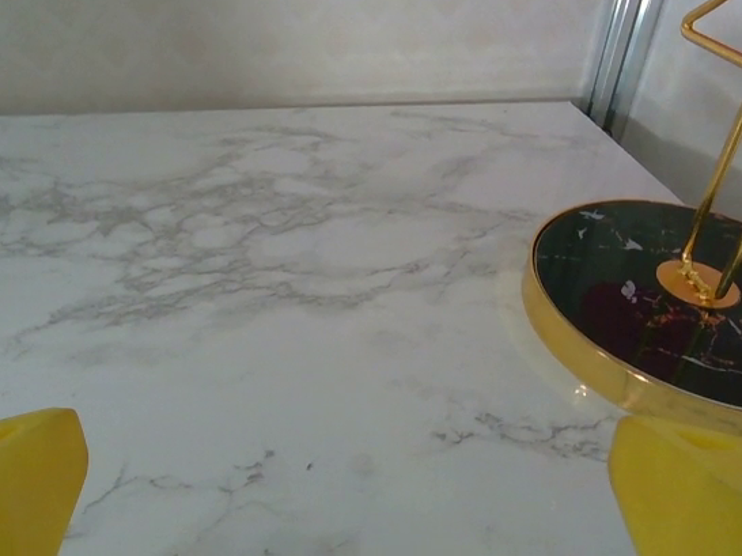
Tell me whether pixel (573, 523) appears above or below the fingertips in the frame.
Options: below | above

below

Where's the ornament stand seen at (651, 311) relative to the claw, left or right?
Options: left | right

right

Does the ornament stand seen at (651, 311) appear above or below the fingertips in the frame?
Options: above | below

above

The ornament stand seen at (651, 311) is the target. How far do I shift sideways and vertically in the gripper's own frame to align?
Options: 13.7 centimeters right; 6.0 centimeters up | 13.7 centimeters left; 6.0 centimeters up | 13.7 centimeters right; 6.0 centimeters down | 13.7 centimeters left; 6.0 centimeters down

13.7 centimeters right; 6.0 centimeters down

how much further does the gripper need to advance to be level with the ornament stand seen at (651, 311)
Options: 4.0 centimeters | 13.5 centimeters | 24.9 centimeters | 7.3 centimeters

13.5 centimeters

